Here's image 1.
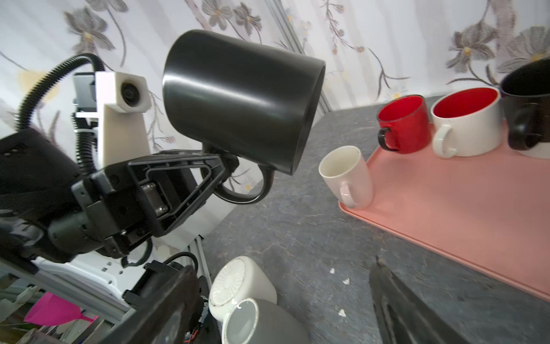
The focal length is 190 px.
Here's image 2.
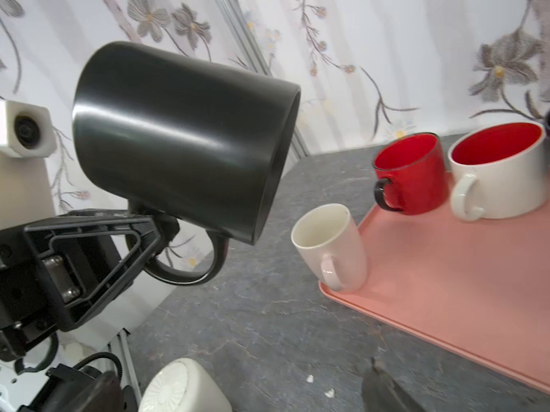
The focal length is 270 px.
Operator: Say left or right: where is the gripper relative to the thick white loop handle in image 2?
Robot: left
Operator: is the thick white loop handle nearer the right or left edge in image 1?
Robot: right
